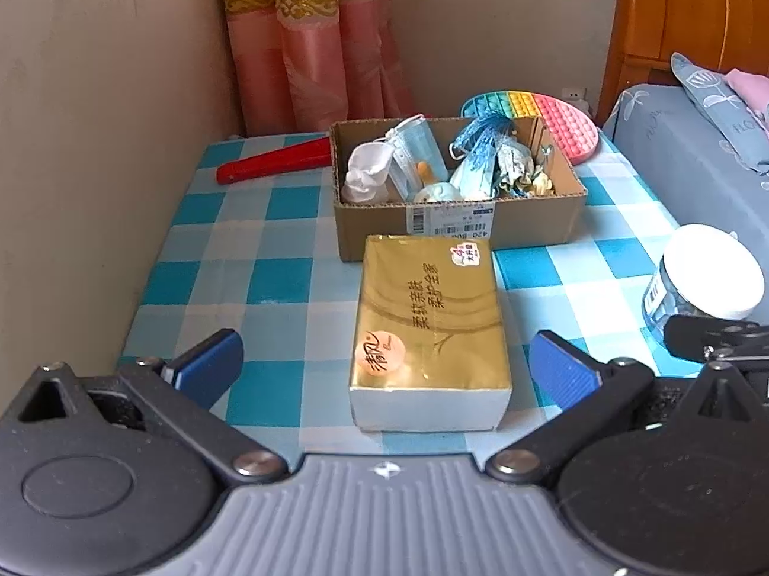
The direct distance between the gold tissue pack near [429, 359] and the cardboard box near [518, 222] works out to 0.18 m.
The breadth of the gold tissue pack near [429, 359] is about 0.09 m.
